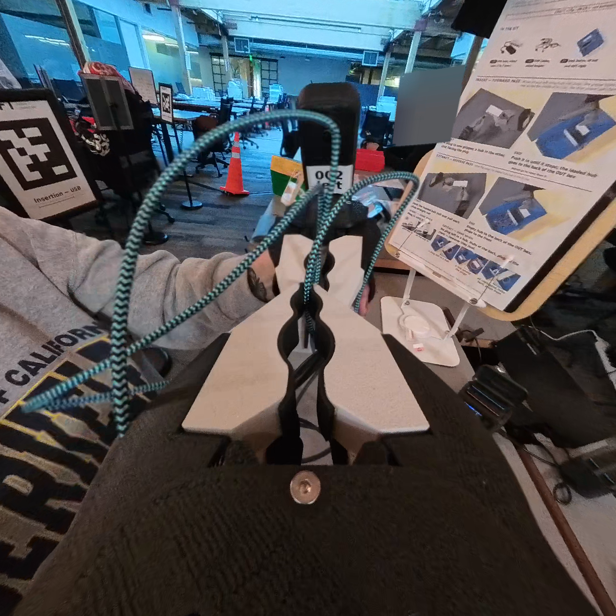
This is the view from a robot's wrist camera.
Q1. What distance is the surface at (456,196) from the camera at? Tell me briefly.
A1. Estimated at 50.0 centimeters.

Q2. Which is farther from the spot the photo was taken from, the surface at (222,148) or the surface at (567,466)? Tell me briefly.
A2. It would be the surface at (222,148).

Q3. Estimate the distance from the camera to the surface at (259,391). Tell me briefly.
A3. It's roughly 7.4 centimeters from the lens.

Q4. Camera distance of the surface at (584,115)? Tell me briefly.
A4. 36.2 centimeters or so.

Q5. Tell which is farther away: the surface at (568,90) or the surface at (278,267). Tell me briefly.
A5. Farther: the surface at (568,90)

